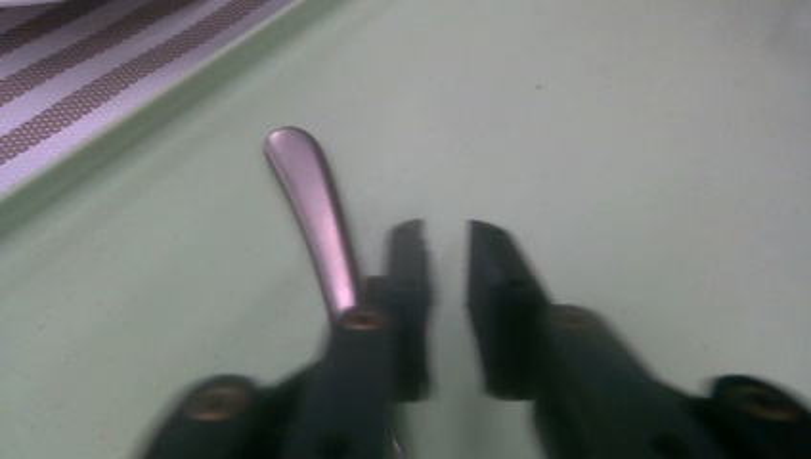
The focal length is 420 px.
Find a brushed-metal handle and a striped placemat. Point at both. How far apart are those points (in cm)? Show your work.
Brushed-metal handle: pixel (293, 153), depth ≈ 14.7 cm
Striped placemat: pixel (94, 52), depth ≈ 16.1 cm
Gap in the image plane ≈ 9.3 cm
Depth gap = 16.1 - 14.7 = 1.4 cm
Distance = √(gap in the image plane² + depth gap²) = √(9.3² + 1.4²) = 9.4 cm
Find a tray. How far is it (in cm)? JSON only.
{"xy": [591, 125], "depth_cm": 16.7}
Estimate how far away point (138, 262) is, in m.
0.128
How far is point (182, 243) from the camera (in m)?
0.132
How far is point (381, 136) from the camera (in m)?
0.155
